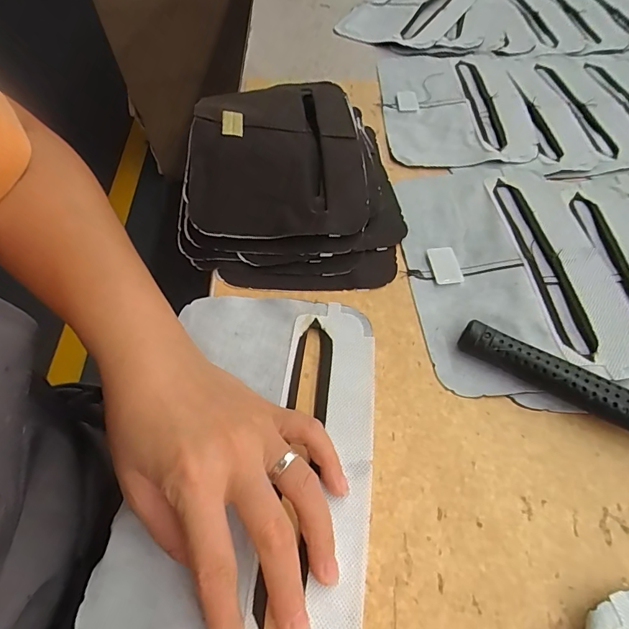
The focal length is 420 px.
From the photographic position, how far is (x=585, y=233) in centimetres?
30.5

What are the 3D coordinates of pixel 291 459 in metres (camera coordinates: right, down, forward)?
(-0.011, 0.067, 0.196)

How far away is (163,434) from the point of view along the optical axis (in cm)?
18.5

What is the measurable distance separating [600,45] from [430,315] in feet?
1.321

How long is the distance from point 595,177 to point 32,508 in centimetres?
44.5

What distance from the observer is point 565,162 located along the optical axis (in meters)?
0.351

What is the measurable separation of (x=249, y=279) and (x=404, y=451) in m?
0.152

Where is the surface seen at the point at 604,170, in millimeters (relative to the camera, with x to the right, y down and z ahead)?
(237, -118, 345)

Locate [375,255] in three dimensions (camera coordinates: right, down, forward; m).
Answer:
(0.044, -0.043, 0.306)

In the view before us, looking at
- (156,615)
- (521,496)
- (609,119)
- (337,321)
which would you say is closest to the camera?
(156,615)

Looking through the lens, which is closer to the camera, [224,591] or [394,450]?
[224,591]

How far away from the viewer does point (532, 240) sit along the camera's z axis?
30.6 cm

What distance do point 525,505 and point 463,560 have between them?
0.043m

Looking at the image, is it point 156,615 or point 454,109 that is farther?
point 454,109

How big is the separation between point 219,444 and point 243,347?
8.7 centimetres

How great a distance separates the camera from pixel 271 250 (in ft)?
0.976

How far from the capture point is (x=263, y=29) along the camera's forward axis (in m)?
0.521

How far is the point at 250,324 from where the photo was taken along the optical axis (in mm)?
271

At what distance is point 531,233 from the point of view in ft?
1.016

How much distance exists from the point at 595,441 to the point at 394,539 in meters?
0.125

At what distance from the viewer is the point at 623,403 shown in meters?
0.224

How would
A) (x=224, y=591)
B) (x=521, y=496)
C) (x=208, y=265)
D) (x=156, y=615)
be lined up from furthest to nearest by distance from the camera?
(x=208, y=265), (x=521, y=496), (x=156, y=615), (x=224, y=591)

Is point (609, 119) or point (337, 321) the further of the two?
point (609, 119)
